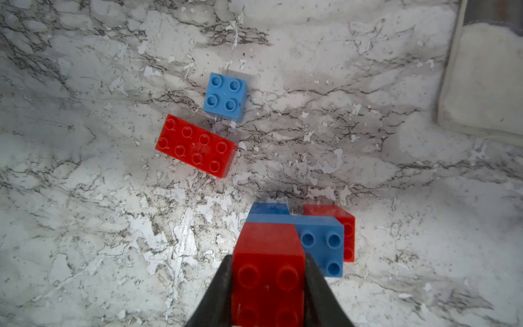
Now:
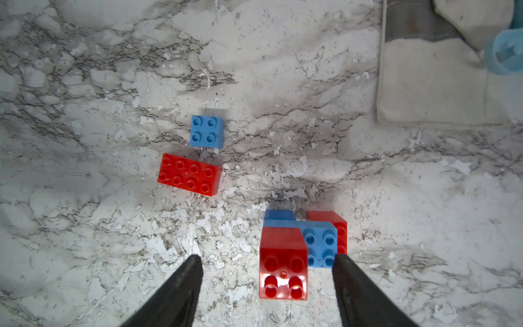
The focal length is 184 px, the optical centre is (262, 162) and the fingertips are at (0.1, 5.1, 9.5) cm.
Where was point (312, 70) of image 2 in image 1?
[366, 46]
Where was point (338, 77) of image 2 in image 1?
[396, 60]
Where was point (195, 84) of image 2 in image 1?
[220, 38]
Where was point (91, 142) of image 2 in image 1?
[80, 87]
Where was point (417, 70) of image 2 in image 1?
[497, 66]
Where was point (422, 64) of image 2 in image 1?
[504, 60]
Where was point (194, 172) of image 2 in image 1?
[203, 144]
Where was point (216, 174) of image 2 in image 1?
[230, 152]
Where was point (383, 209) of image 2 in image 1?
[426, 229]
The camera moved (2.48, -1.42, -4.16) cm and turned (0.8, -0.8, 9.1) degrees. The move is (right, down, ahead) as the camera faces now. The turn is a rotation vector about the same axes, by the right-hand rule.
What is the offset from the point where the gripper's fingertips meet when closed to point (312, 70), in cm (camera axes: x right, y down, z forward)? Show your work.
Match in image 1: (366, 46)
Lens distortion: small
With the camera's turn undone = (366, 46) rotated by (-0.8, 0.8, -9.1) degrees = (349, 34)
Shift in x = 349 - 312 = 37 px
Pixels from centre = 349 - 262 = 87 px
Depth = (focal length × move right - pixels from centre × move ahead) / shift = (184 × 2.48 - 87 × (-4.16)) / 37 = (456.32 - (-361.92)) / 37 = 818.24 / 37 = 22.1 cm
Right of the camera ≈ 6.0 cm
Down from the camera ≈ -10.3 cm
Offset = (right, down, depth) - fingertips = (6.0, -10.3, 22.1) - (0.1, 5.1, 9.5) = (5.9, -15.4, 12.6) cm
Would the fingertips close on that exact spot? no
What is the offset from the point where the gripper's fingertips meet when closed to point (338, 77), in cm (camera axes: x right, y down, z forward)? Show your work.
Match in image 1: (396, 60)
Lens distortion: small
With the camera's turn undone = (396, 60) rotated by (-0.8, 0.8, -9.1) degrees = (381, 42)
Shift in x = 381 - 338 = 43 px
Pixels from centre = 381 - 262 = 119 px
Depth = (focal length × move right - pixels from centre × move ahead) / shift = (184 × 2.48 - 119 × (-4.16)) / 43 = (456.32 - (-495.04)) / 43 = 951.36 / 43 = 22.1 cm
Right of the camera ≈ 9.1 cm
Down from the camera ≈ -9.5 cm
Offset = (right, down, depth) - fingertips = (9.1, -9.5, 22.1) - (0.1, 5.1, 9.5) = (9.0, -14.6, 12.6) cm
Would the fingertips close on that exact spot? no
